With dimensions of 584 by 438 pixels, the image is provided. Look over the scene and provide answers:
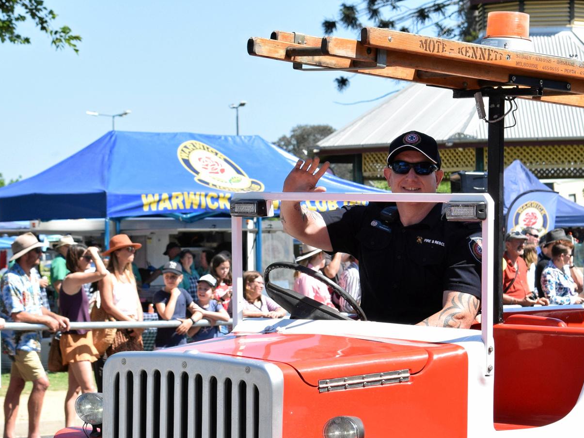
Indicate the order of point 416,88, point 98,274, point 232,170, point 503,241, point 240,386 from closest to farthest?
1. point 240,386
2. point 503,241
3. point 98,274
4. point 232,170
5. point 416,88

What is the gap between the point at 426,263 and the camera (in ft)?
20.3

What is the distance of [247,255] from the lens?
80.0ft

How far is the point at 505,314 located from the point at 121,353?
7.85 feet

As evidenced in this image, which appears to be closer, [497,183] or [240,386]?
[240,386]

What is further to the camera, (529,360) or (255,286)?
(255,286)

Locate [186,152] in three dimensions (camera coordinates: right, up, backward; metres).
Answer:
(-1.60, 1.00, -22.03)

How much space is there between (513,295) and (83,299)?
4.60 m

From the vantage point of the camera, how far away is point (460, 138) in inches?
1529

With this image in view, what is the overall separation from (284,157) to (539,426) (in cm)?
1764

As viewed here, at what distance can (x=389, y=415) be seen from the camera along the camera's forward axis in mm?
5069

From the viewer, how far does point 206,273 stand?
26949 millimetres

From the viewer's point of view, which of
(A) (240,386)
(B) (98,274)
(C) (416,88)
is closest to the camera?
(A) (240,386)

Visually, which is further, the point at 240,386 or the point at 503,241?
the point at 503,241

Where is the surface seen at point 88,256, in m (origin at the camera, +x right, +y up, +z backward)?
(-1.96, -0.36, -13.99)

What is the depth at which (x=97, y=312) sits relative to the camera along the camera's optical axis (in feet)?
45.5

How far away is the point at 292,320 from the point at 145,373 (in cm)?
89

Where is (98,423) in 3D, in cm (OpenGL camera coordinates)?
(-74, -78, -553)

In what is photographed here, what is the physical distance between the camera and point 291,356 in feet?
16.8

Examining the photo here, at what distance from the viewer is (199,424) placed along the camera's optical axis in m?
5.11

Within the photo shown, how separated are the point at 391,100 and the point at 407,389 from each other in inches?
1685

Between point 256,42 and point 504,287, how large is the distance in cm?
1040

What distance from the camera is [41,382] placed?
43.6ft
